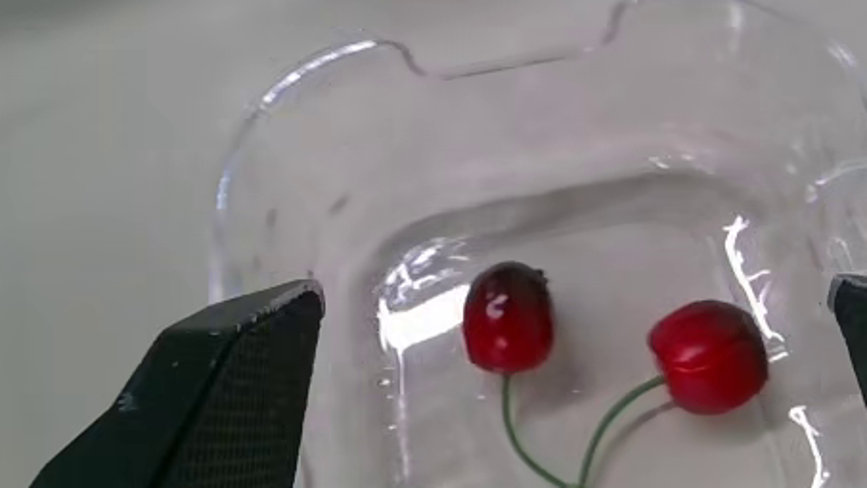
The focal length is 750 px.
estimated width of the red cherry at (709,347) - 2.7 cm
